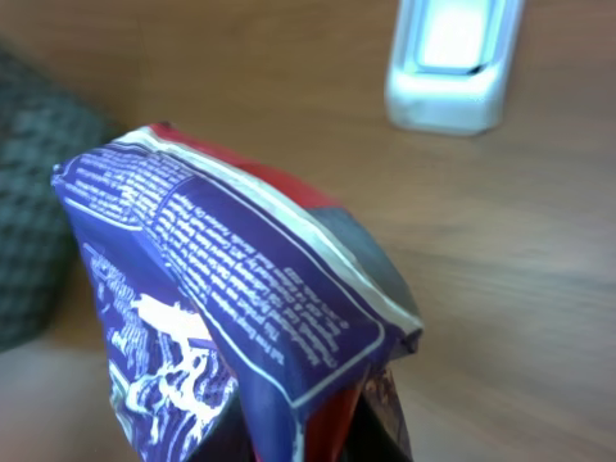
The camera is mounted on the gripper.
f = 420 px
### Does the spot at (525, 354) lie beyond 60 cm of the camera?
no

